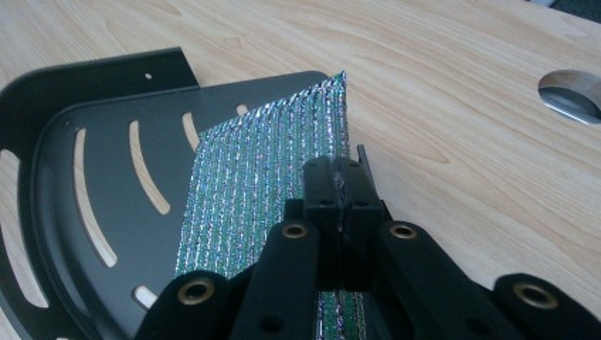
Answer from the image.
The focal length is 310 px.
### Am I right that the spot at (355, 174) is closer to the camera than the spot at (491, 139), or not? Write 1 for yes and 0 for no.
1

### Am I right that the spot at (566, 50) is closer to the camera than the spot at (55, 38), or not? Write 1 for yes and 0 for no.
1

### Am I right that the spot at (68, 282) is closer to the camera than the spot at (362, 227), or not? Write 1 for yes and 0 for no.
0

